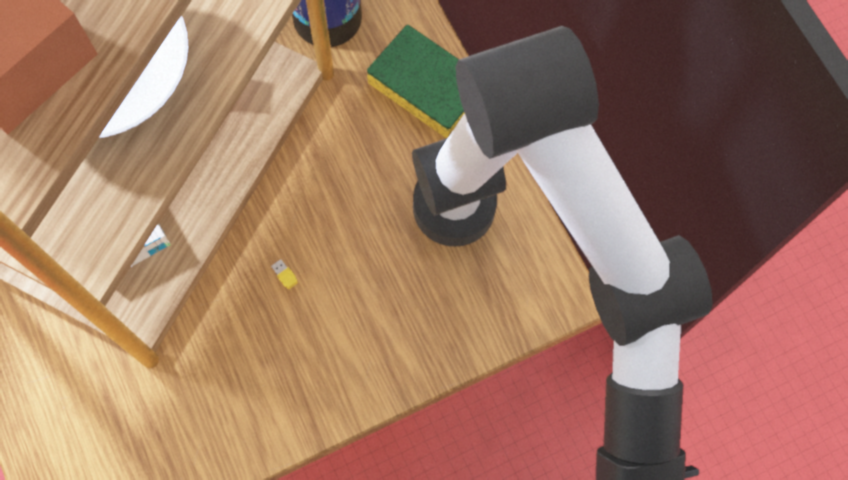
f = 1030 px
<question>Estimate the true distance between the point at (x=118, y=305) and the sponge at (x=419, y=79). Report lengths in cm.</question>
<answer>38.0 cm.</answer>
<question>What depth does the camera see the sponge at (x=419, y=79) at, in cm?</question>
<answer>107.1 cm.</answer>
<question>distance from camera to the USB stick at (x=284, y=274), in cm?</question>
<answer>102.2 cm.</answer>
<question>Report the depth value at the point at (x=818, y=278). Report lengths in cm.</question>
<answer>176.3 cm.</answer>
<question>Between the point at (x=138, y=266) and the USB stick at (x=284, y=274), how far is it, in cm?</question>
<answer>14.4 cm.</answer>
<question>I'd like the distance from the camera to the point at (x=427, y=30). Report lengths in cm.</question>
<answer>112.3 cm.</answer>
